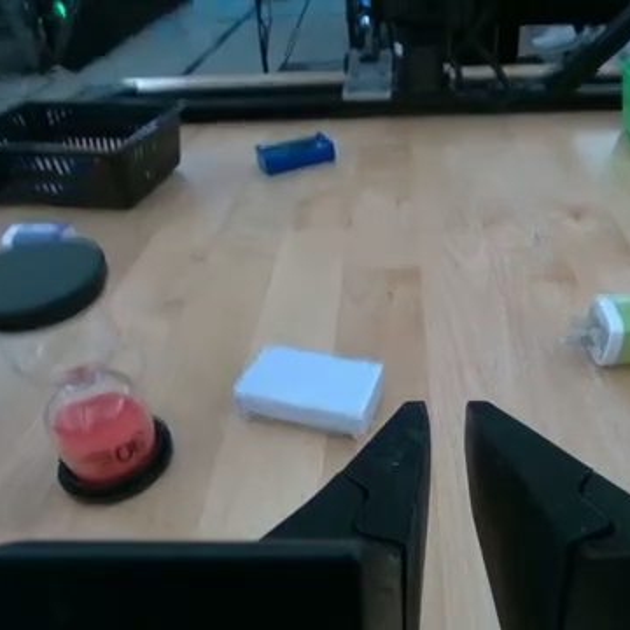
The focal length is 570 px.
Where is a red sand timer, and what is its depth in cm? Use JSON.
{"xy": [25, 294], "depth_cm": 17.3}
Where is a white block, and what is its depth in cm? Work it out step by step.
Position in the image: (305, 387)
Endpoints: (240, 377), (378, 401)
Size in pixels = √((378 − 240)² + (401 − 377)²) = 140 px
Real size ≈ 6.4 cm
Depth = focal length × real size / size in pixels = 570 × 6.4 / 140 = 26.1 cm
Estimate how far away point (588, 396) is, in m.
0.26
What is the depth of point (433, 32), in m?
0.56
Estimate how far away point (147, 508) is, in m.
0.22
